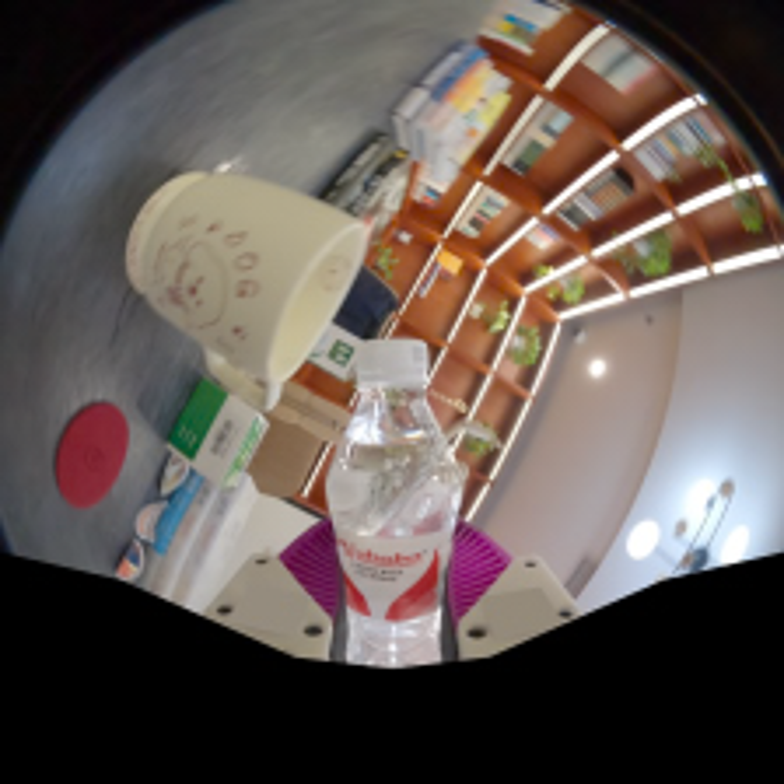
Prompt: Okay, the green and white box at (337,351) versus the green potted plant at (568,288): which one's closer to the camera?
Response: The green and white box

